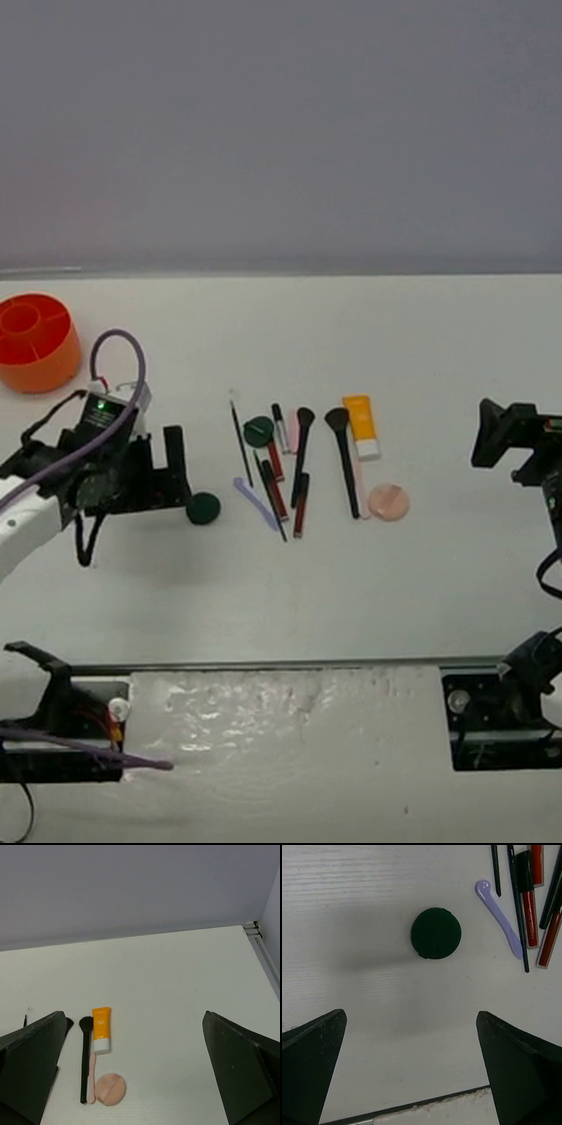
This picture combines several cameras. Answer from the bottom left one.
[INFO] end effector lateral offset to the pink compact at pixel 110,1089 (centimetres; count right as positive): -4.3
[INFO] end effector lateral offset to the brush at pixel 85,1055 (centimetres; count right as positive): -10.0
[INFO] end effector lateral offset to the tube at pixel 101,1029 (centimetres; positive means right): -7.1
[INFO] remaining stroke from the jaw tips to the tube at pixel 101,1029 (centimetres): 17.8
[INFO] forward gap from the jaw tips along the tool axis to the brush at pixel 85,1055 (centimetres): 12.3
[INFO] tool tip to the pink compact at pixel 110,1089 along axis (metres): 0.052
